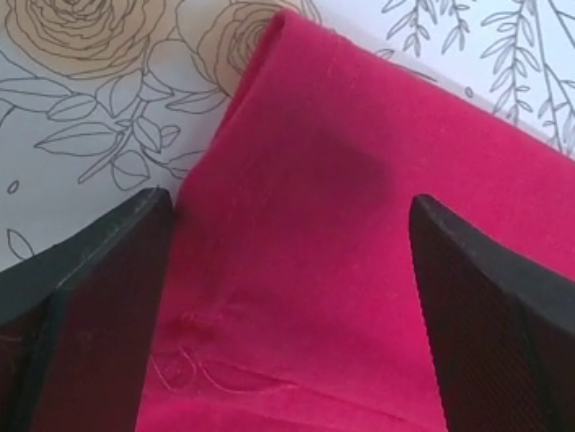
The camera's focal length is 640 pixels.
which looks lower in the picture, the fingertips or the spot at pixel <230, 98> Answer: the fingertips
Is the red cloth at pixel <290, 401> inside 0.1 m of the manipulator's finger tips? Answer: yep
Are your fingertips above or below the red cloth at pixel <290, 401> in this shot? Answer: above
